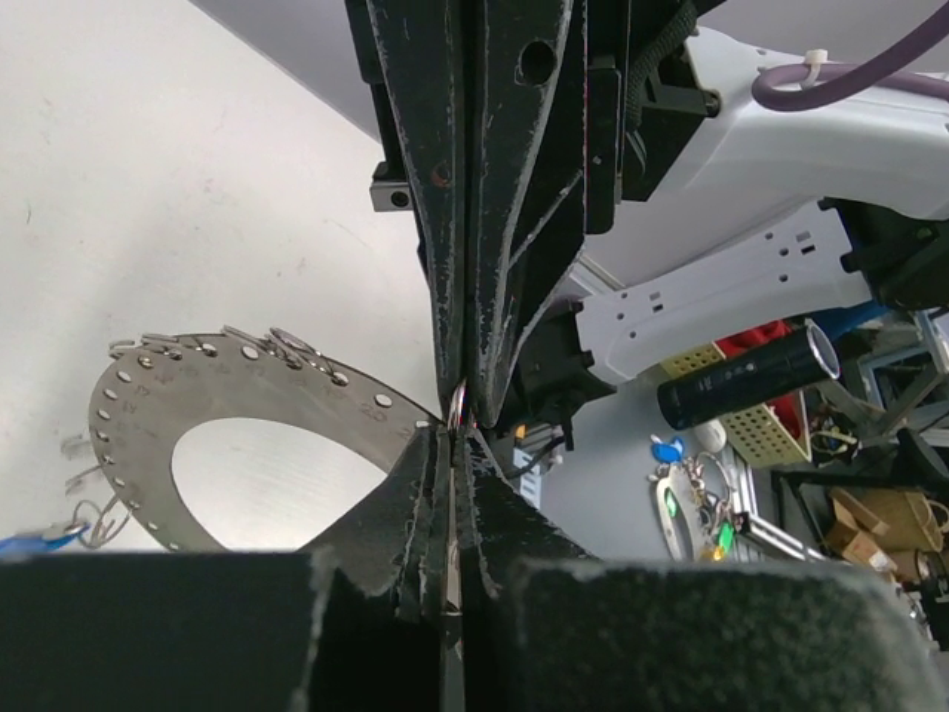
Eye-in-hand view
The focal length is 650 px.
If you counted objects on each side of the photo's vertical midline, which side's count, left or right, would include the yellow basket at <758, 436>? Answer: right
Which side border of the image, left or right, has less space between it and the black cylinder at <794, 362>? Answer: right
Mirror this picture across its horizontal midline: is the black cylinder at <794, 362> now right or left of centre? Answer: right
Swinging the camera right or left would put the yellow basket at <758, 436> farther from the centre of view. Which is it? Answer: left
